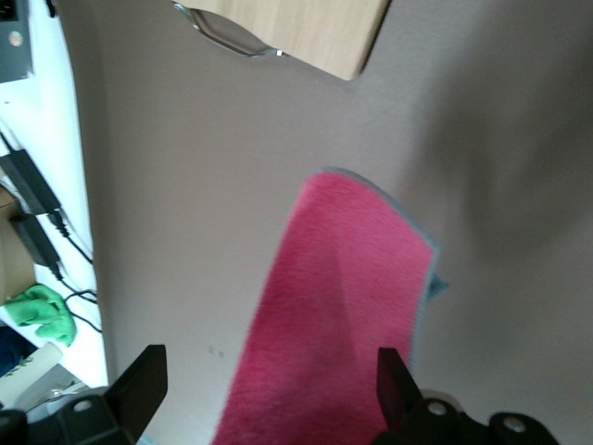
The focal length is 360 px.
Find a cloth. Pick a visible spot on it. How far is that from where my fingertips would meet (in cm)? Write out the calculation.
Where the fingertips would meet: pixel (275, 354), depth ≈ 16.4 cm
Cloth: pixel (346, 291), depth ≈ 18.0 cm
Forward = object depth - fingertip depth = 18.0 - 16.4 = 1.6 cm
Right of the fingertips ≈ 3.5 cm
Down from the fingertips ≈ -2.6 cm
Total distance = √(forward² + right² + down²) = √(1.6² + 3.5² + (-2.6)²) = 4.6 cm
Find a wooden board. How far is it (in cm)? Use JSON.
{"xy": [330, 34], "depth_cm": 26.5}
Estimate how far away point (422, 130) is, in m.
0.28
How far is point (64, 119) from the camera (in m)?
0.49
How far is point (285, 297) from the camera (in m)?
0.18
